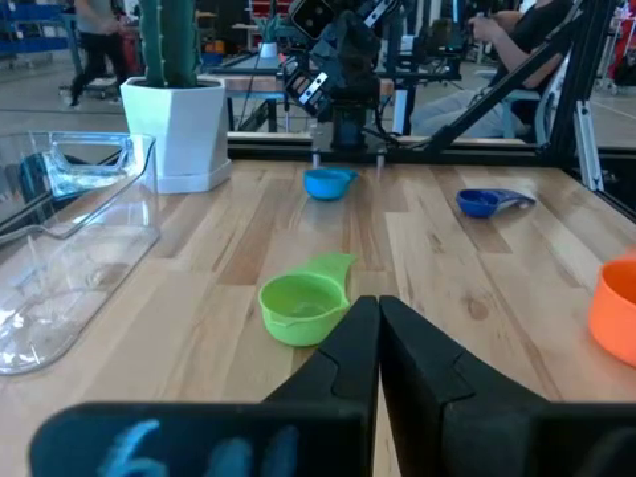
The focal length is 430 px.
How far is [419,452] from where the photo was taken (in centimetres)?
7.0

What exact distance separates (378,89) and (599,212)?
366 mm

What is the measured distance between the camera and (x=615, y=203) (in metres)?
0.57

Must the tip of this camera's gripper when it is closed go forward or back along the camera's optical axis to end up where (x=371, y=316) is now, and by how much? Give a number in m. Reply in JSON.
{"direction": "back", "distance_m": 0.018}

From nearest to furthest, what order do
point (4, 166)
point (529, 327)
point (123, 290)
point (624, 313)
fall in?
1. point (624, 313)
2. point (529, 327)
3. point (123, 290)
4. point (4, 166)

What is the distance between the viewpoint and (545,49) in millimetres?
637

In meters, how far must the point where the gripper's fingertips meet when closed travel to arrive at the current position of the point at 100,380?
0.27

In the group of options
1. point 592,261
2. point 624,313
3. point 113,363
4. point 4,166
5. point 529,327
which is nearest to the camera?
point 624,313

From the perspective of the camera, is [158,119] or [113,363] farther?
[158,119]

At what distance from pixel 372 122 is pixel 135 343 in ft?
1.77

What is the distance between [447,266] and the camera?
1.401ft

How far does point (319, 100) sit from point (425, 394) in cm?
54.0

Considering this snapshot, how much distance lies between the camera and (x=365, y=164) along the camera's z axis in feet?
2.37

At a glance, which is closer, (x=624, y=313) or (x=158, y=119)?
(x=624, y=313)

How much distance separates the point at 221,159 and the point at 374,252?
0.30 m

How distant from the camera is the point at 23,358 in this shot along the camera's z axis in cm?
32.5

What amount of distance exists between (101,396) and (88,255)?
211 mm

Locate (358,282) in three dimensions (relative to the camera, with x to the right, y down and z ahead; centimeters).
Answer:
(3.9, 4.2, 40.5)

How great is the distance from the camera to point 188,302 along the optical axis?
0.38 metres

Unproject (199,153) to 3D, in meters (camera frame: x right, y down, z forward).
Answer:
(-0.161, -0.117, 0.597)

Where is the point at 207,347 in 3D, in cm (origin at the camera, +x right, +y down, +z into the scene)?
(-8.4, 8.4, 33.2)

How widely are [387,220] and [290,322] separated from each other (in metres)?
0.26

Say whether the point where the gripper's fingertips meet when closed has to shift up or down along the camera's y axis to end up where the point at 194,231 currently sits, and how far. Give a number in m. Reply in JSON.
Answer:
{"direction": "up", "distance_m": 0.028}

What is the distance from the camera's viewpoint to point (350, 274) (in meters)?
0.42

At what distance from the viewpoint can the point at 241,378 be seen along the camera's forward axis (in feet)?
0.99

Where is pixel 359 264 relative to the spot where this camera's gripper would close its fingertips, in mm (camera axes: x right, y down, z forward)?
(27, 6, 327)

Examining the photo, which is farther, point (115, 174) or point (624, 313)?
point (115, 174)
